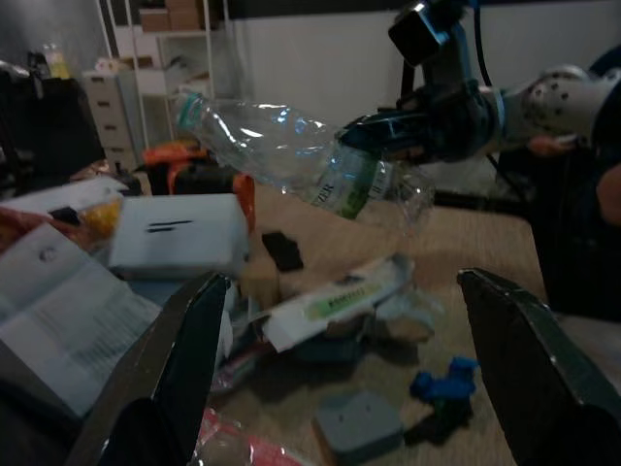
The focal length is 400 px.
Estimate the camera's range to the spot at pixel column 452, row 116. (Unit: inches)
12.9 inches
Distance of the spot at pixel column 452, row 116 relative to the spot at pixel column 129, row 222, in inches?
11.3 inches
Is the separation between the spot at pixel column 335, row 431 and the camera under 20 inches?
yes
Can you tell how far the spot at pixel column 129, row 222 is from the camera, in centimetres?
34.1 centimetres
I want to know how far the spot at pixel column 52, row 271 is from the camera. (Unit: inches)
11.3 inches
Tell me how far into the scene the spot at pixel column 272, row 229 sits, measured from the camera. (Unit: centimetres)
49.3 centimetres
